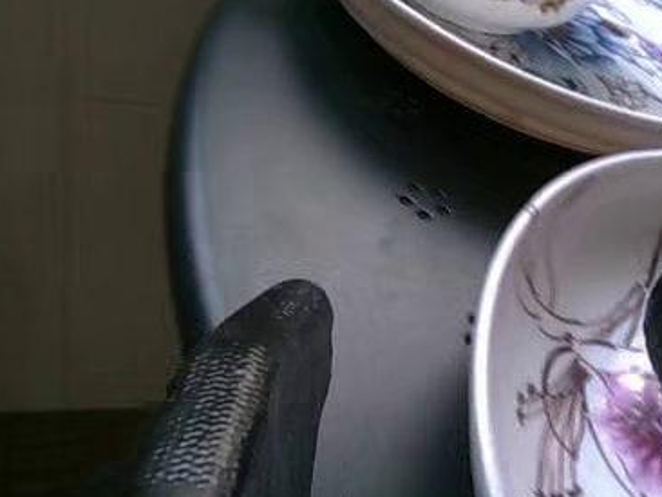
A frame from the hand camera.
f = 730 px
What's the camera's distance to the spot at 548,208 (cm)?

16.5 centimetres, roughly.

What's the camera's distance to the spot at 71,13 (cm)?

53.0 centimetres, roughly.

What's the camera's distance to the spot at 451,109 (cm)?

25.6 centimetres, roughly.

What's the camera's distance to the spot at 378,470 (cm)?

15.0 centimetres, roughly.

What's the camera's distance to the spot at 38,194 (cm)?

64.7 centimetres, roughly.

What's the camera's distance to the spot at 442,262 (cm)?

19.9 centimetres, roughly.

Estimate how far from the lens the spot at 342,219 is. (in cm)

About 20.4 centimetres.

How far is the spot at 548,208 from the spot at 71,13 (cm)?

About 45.6 centimetres.

